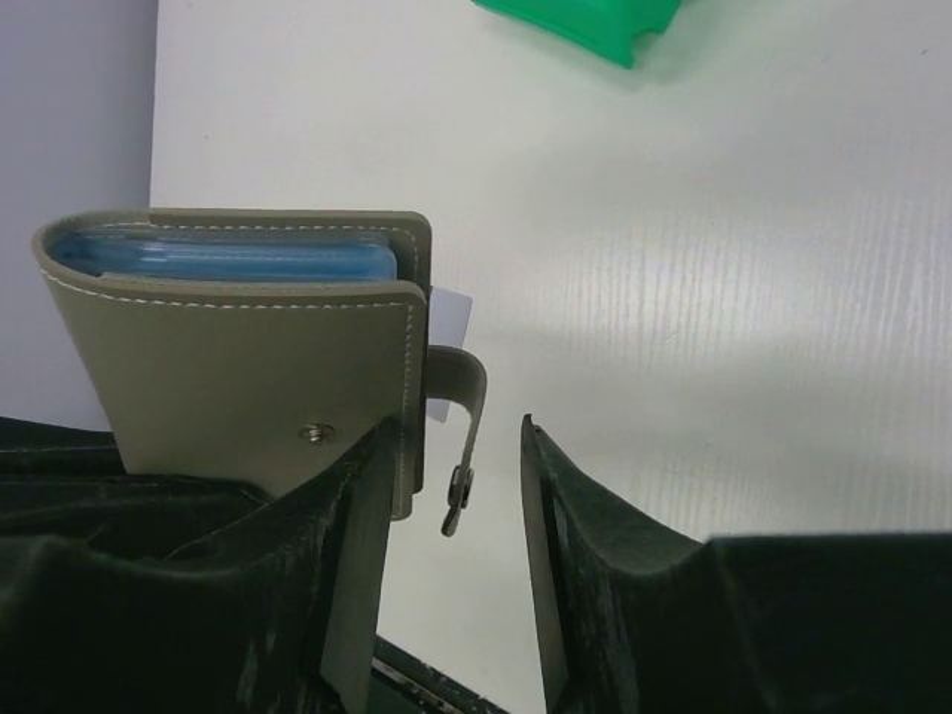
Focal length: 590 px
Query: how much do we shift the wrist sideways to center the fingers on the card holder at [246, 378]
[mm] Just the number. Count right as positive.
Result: -45
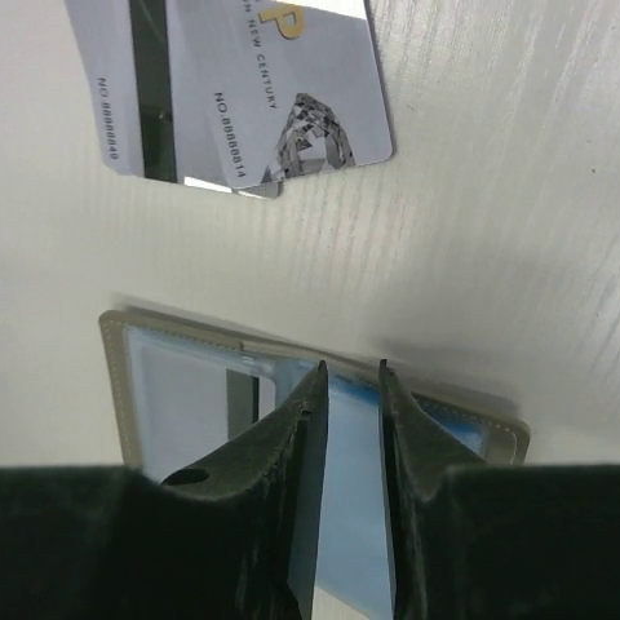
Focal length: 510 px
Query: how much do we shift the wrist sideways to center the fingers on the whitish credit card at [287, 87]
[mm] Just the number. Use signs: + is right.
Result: -18
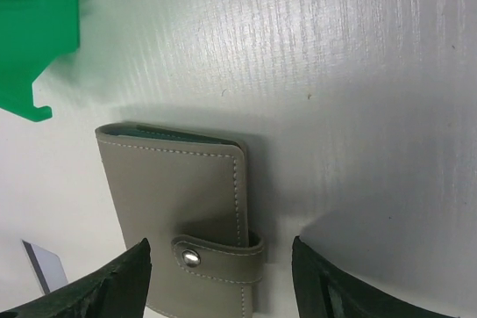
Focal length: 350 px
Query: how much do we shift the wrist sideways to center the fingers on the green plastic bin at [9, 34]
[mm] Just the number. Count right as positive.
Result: -77
